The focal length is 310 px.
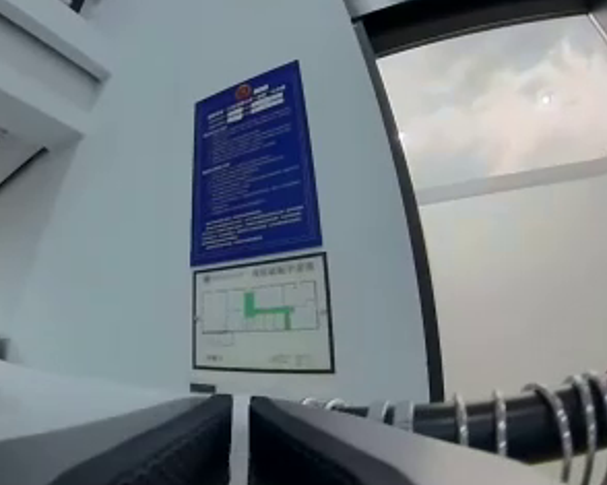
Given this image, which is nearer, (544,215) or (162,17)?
(544,215)

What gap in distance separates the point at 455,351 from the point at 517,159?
1.857 feet

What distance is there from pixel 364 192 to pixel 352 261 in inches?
4.96

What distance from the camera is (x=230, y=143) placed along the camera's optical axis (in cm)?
69.7

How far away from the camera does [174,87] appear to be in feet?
2.75

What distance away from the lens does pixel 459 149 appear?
2.913 ft

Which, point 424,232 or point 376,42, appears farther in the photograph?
point 376,42

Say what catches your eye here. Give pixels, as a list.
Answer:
- dark rail (523,426)

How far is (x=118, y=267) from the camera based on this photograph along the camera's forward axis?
75.5 cm

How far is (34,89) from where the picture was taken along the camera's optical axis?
0.82 metres

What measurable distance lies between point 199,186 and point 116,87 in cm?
72.3

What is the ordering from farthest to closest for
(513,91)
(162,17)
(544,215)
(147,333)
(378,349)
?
(162,17) → (513,91) → (544,215) → (147,333) → (378,349)

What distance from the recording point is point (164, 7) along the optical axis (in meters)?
1.02

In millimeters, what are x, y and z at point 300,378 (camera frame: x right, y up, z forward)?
(-1, -238, 523)

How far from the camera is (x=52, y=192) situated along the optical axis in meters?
1.01

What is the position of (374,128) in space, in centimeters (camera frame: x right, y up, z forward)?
(14.0, 21.8, 58.7)

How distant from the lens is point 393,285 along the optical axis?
0.52 metres

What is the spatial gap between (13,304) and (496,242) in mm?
1779
